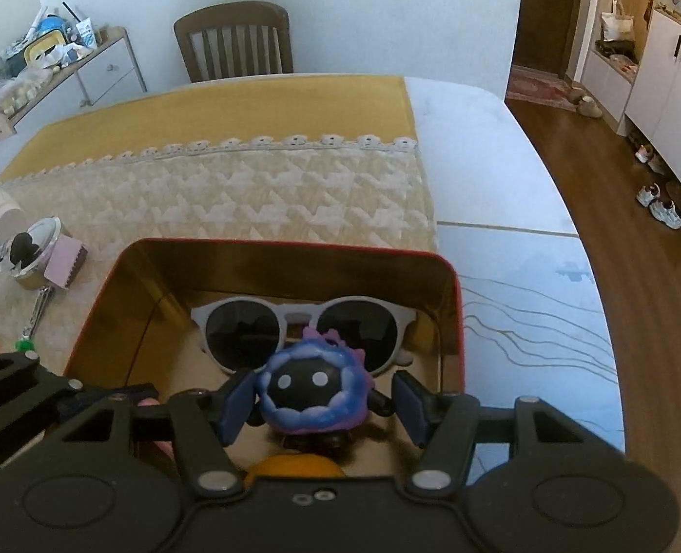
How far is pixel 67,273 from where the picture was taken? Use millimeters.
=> 235 mm
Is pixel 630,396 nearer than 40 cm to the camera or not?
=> no
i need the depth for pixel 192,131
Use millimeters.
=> 369 mm
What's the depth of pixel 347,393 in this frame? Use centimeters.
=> 12.5 cm
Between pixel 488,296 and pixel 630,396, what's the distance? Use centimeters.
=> 108.9 cm
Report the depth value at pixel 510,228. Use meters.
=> 0.263 m
